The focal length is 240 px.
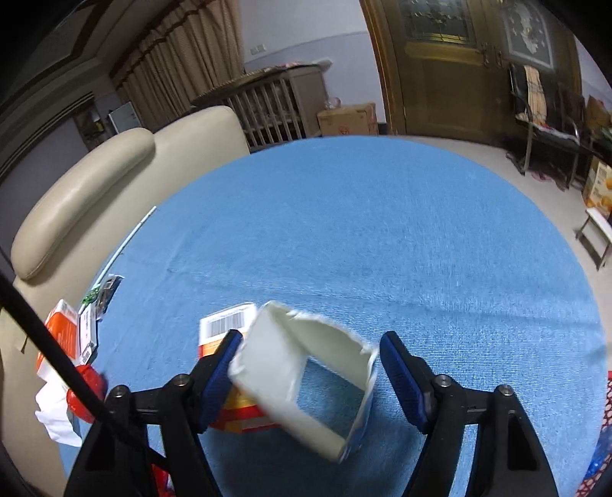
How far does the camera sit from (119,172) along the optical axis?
402mm

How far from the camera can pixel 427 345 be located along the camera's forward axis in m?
0.152

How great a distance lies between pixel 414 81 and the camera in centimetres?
150.0

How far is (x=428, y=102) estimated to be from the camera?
1.606 meters

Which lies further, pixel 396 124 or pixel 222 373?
pixel 396 124

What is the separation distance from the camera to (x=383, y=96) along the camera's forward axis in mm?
1729

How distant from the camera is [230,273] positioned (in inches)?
10.10

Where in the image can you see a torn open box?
[302, 382]

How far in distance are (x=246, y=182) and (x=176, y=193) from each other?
252mm

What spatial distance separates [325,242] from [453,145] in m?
2.232

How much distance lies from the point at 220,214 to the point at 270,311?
11.73 inches

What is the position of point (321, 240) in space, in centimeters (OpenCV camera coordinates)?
(1.3, -3.0, 25.5)

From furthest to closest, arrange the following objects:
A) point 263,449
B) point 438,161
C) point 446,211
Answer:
point 438,161, point 446,211, point 263,449

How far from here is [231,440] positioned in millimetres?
134

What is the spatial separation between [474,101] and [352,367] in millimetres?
2542

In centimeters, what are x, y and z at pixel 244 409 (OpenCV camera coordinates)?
(-3.5, 7.6, 10.7)

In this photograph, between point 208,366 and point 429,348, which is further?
point 429,348

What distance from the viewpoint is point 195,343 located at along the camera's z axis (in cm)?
20.3
